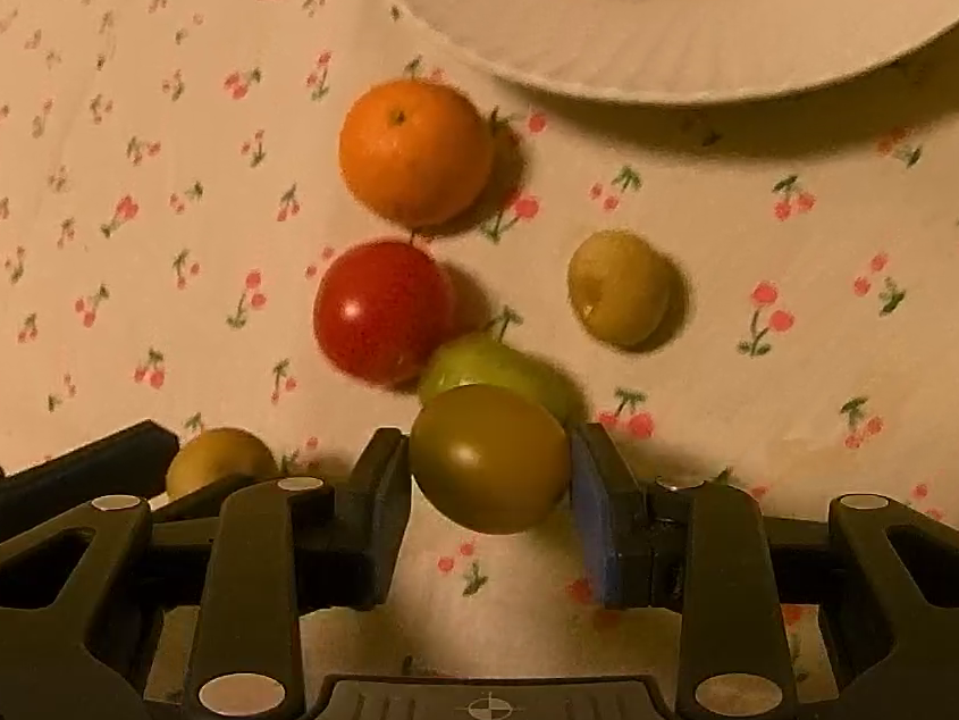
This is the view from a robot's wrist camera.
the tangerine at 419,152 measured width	4.4 cm
